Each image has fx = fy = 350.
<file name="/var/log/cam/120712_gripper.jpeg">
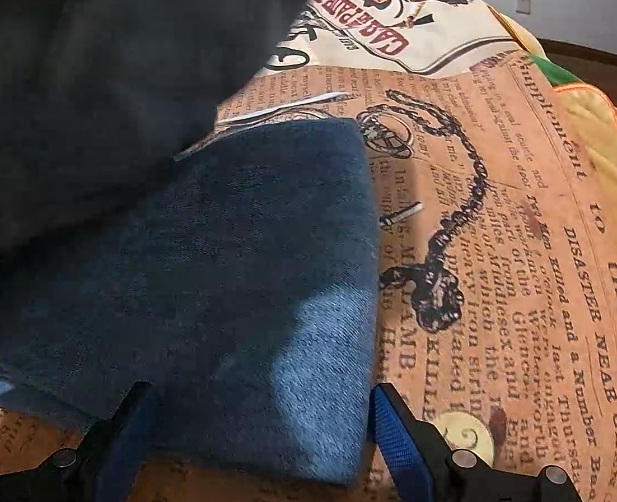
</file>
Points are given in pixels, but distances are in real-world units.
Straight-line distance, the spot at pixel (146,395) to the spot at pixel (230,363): 1 in.
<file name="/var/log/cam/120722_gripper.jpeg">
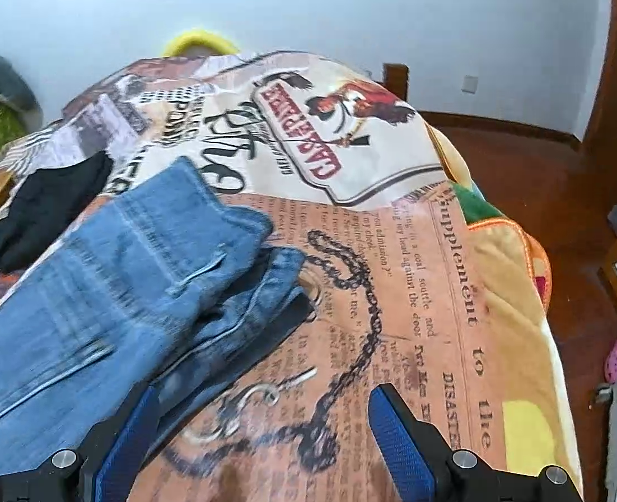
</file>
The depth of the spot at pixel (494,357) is 10 in.
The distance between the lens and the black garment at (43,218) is 16 in.
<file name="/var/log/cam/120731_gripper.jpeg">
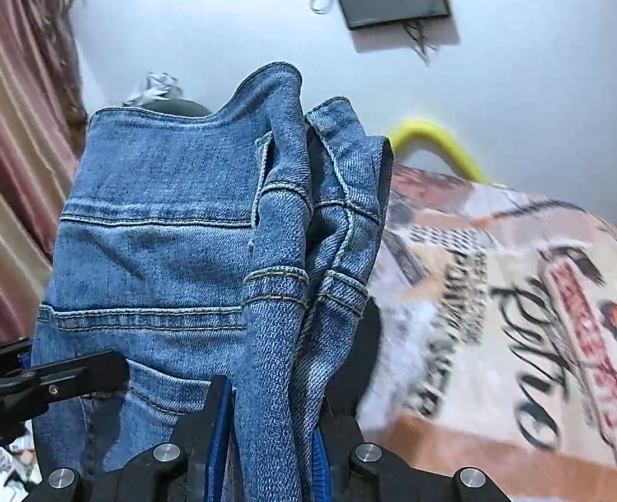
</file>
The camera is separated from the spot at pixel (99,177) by 7 in.
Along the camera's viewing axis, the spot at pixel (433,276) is 21 in out.
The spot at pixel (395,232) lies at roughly 24 in from the camera.
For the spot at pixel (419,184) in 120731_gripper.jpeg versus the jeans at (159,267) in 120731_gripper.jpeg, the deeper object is the spot at pixel (419,184) in 120731_gripper.jpeg.
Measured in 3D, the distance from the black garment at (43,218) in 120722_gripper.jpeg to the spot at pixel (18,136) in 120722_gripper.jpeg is 57 in.
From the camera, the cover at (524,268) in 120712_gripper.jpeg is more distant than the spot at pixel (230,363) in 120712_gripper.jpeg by 2 in.
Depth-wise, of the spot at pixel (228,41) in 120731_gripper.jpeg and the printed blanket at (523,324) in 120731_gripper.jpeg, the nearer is the printed blanket at (523,324) in 120731_gripper.jpeg.
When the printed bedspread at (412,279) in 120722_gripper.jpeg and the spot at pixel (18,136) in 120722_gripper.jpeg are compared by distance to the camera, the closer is the printed bedspread at (412,279) in 120722_gripper.jpeg.
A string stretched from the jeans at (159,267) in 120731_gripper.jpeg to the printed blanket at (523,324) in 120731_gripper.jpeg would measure 17 in.
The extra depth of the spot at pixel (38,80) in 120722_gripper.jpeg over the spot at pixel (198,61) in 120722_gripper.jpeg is 19 in.
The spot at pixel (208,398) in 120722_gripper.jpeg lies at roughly 7 in from the camera.
